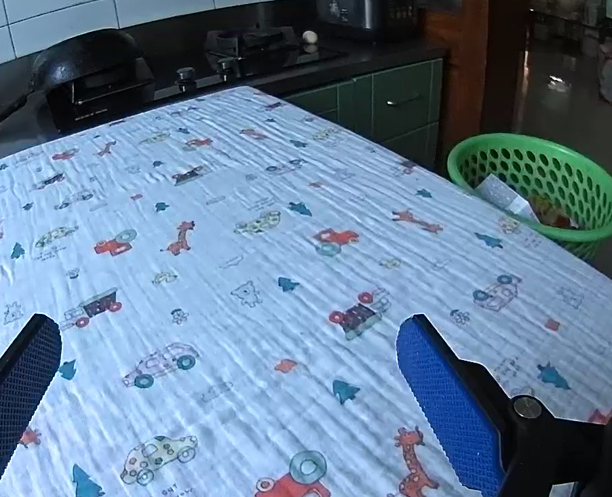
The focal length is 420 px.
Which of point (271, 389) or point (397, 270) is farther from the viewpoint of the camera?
point (397, 270)

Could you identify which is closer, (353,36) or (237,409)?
(237,409)

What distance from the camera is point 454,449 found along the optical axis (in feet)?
0.273

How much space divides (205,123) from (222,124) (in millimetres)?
28

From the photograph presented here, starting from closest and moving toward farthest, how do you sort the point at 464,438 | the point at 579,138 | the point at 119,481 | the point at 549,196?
the point at 464,438, the point at 119,481, the point at 549,196, the point at 579,138

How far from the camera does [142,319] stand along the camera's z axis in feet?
1.005

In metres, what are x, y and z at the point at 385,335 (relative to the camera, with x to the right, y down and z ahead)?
(0.059, 0.063, 0.296)

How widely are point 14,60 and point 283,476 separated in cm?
122.0

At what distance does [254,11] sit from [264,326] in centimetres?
128.0

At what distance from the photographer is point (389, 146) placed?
1191mm

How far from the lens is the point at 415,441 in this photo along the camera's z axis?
0.229 meters

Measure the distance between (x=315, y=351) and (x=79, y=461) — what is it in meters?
0.172

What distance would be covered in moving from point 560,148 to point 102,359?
2.202ft

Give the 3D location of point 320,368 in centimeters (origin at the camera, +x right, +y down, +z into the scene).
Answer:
(1.2, 8.0, 27.4)

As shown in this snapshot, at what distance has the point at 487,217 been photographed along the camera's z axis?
40.2 cm

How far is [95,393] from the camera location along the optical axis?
250 mm

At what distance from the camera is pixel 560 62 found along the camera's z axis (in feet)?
13.602

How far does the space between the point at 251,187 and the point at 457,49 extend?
1.039m

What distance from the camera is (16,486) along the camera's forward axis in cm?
18.3

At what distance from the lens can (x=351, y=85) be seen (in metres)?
0.991

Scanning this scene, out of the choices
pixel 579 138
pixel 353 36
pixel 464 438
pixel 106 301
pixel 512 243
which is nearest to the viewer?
pixel 464 438

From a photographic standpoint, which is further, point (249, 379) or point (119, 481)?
point (249, 379)

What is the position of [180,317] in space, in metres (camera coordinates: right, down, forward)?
(-0.094, 0.055, 0.310)
